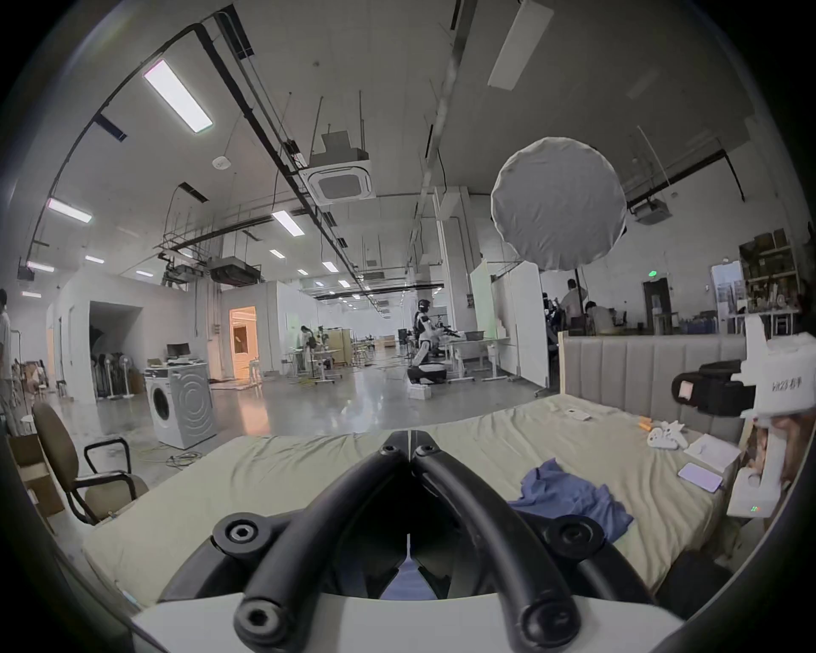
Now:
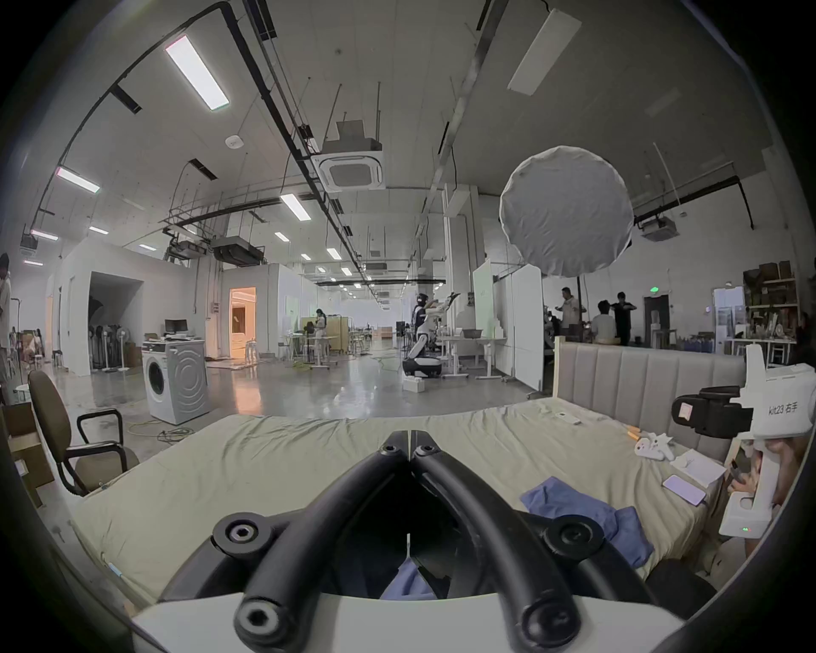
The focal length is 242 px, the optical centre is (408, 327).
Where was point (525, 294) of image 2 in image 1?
[524, 291]
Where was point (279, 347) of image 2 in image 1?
[283, 364]
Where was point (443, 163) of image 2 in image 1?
[431, 166]
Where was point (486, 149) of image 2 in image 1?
[473, 149]
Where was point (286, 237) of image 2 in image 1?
[281, 253]
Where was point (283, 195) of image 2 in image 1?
[275, 212]
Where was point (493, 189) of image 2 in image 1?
[483, 188]
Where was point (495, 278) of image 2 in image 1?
[493, 278]
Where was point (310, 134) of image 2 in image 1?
[296, 149]
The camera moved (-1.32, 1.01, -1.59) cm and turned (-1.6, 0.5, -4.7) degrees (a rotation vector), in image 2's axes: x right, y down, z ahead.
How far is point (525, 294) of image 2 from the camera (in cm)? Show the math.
Match in image 1: (524, 291)
Lens distortion: too large to triangulate
Estimated depth ≈ 322.6 cm
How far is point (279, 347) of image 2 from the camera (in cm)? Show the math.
Match in image 1: (283, 364)
Lens distortion: too large to triangulate
Estimated depth ≈ 637.2 cm
